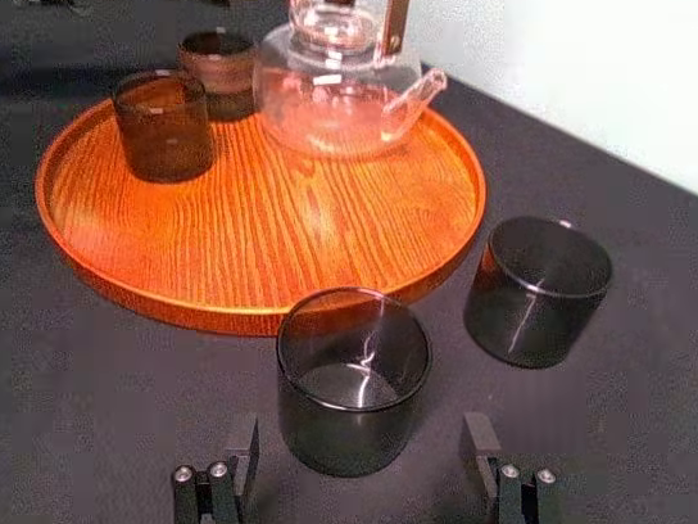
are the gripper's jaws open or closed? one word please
open

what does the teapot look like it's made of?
it looks like it's made of clear glass.

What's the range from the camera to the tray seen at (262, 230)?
About 34.5 cm

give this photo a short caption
tea set on a dark table

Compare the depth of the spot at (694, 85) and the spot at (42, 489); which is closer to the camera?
The spot at (42, 489)

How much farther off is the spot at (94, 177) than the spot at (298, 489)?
About 15.6 cm

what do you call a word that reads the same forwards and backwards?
it's called a palindrome.

